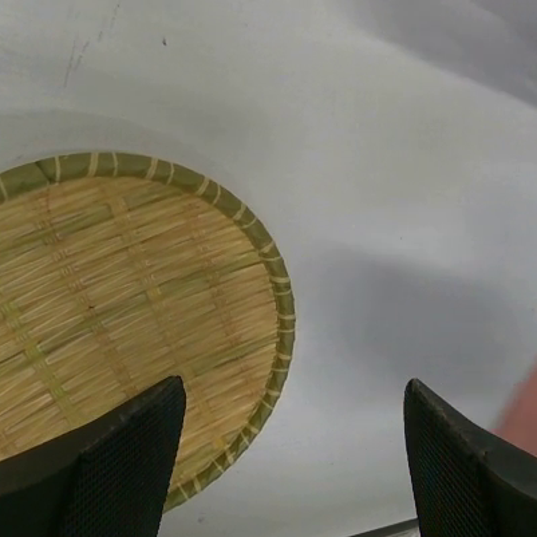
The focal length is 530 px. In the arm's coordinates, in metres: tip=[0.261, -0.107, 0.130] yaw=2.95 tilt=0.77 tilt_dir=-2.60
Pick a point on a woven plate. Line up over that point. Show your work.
Woven plate: at (78, 280)
Where the gripper would land: (155, 284)
Gap right in the picture ≈ -0.032 m
Gap up in the picture ≈ 0.007 m
Picture right, in the arm's axes = (cos(yaw), sin(yaw)) = (cos(2.95), sin(2.95)) = (-0.982, 0.190)
Picture up, in the arm's axes = (-sin(yaw), cos(yaw)) = (-0.190, -0.982)
Move = gap right × picture right + gap up × picture up = -0.032 × (-0.982, 0.190) + 0.007 × (-0.190, -0.982) = (0.030, -0.013) m
New position = tip + move = (0.261, -0.107) + (0.030, -0.013) = (0.291, -0.120) m
Distance to move = √(0.030² + (-0.013)²) = 0.033 m
Lined up already (within 0.02 m)? 0.033 ≥ 0.02, so no
